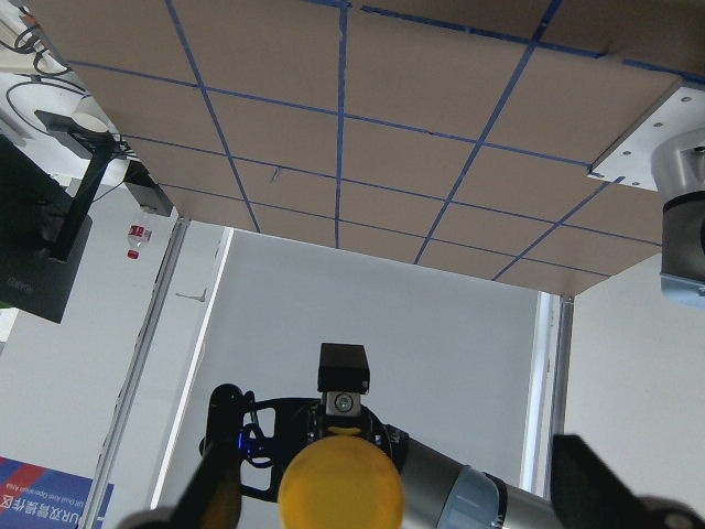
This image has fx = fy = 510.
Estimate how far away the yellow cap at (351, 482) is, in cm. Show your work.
True size ≈ 6.7 cm
Endpoints: (281, 482), (400, 482)
Apparent size = 400 - 281 = 119 px
Depth = focal length · true size / apparent size = 510 · 6.7 / 119 = 28.7 cm
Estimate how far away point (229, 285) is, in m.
2.282
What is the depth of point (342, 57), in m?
0.721
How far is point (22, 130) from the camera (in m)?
1.279
